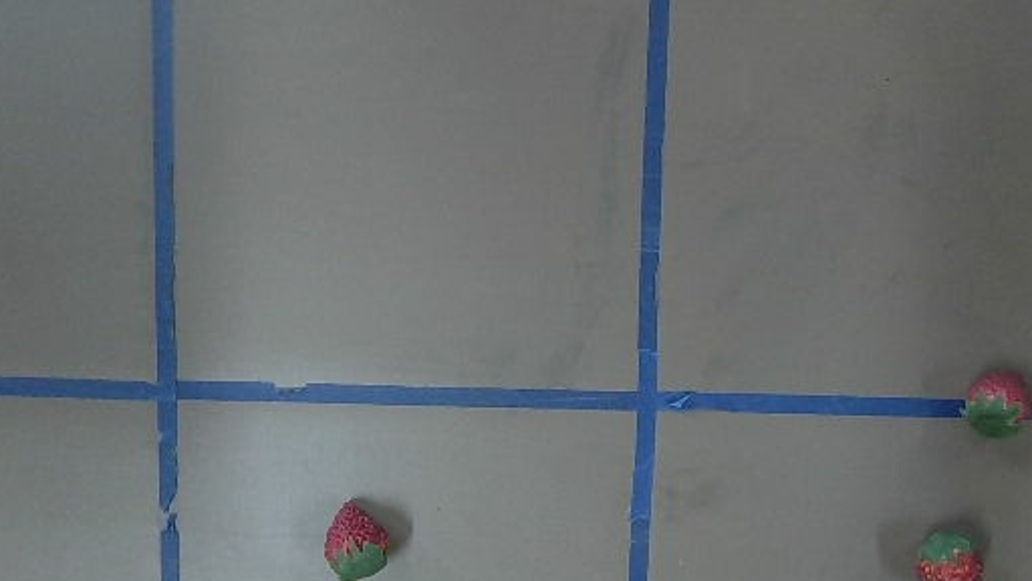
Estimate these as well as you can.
Width-wise, one of the strawberries comes in at 3.3 cm.
